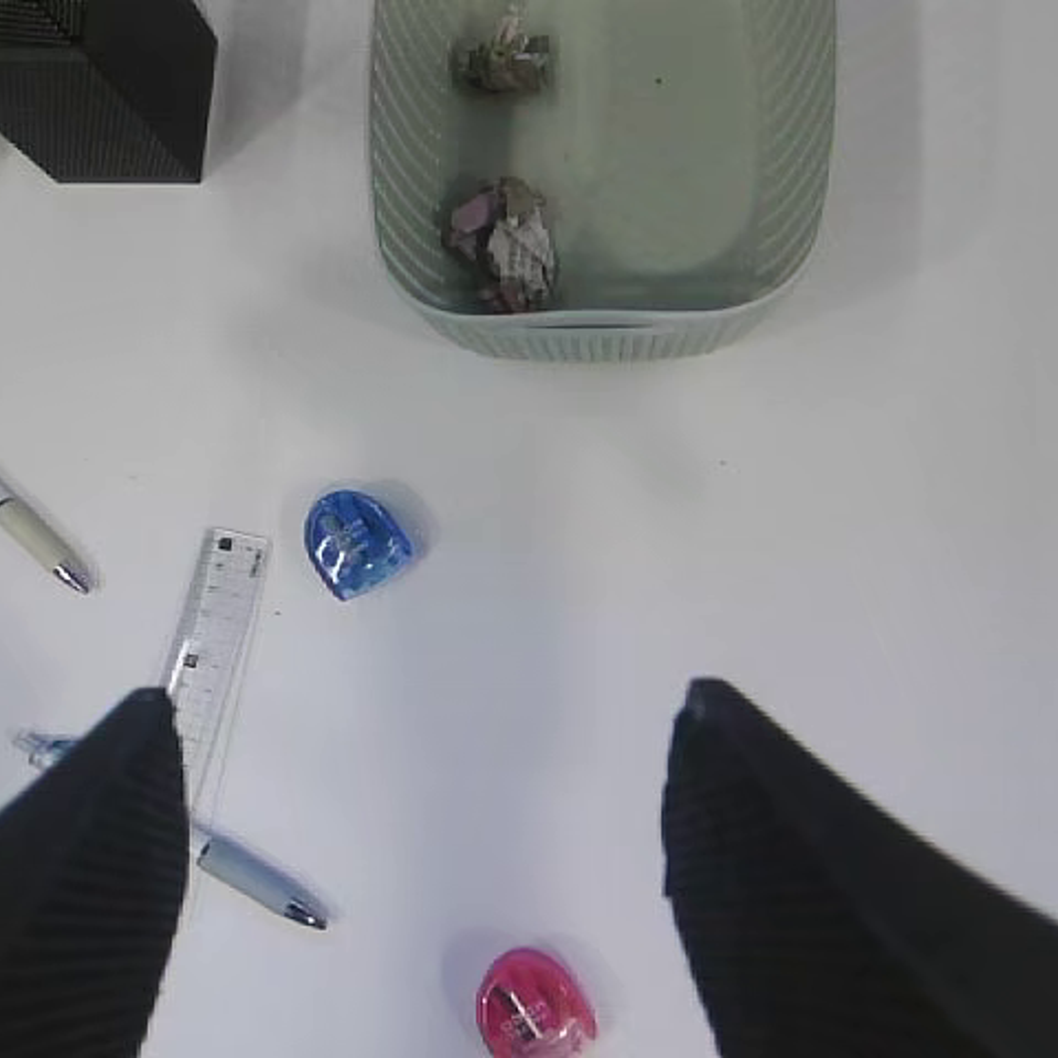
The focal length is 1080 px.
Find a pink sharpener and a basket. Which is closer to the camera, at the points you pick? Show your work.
Pink sharpener: at (534, 1008), depth: about 38.6 cm
Basket: at (675, 137), depth: about 44.7 cm
Comparison: 38.6 < 44.7
Closer to the camera: pink sharpener
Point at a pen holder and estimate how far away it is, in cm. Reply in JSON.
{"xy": [98, 87], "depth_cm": 40.8}
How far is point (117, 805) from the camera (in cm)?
9.5
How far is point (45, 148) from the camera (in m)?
0.466
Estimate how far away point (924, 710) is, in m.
0.394
